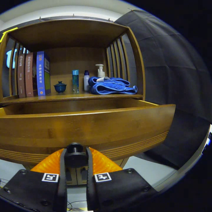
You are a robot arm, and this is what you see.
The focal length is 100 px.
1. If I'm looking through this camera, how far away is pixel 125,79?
470 millimeters.
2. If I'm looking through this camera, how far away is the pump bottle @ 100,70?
542 millimeters.
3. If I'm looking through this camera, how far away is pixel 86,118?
140 millimeters.
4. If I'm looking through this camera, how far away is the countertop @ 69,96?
291 millimeters.
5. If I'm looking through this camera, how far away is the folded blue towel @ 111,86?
352 millimeters.
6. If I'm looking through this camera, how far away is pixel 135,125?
180 millimeters.
